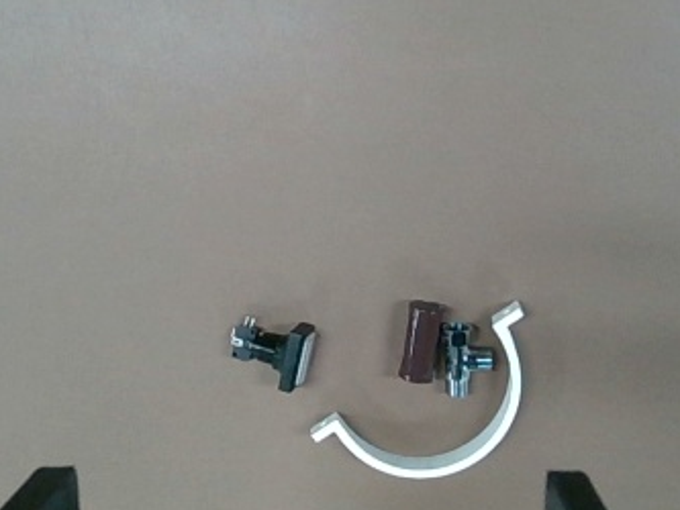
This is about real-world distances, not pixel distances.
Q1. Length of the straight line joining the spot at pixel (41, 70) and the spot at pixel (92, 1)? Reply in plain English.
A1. Approximately 7.0 cm.

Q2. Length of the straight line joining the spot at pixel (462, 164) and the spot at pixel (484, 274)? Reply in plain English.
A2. Approximately 9.1 cm.

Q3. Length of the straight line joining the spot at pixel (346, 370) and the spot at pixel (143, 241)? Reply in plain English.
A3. Approximately 19.7 cm.

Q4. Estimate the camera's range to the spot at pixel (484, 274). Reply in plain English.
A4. About 63.8 cm.

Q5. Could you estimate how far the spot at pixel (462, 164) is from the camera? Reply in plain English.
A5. 62.2 cm.

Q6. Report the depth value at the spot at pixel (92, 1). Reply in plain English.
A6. Its depth is about 61.8 cm.

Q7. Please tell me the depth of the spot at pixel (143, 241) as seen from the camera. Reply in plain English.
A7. The depth is 65.4 cm.

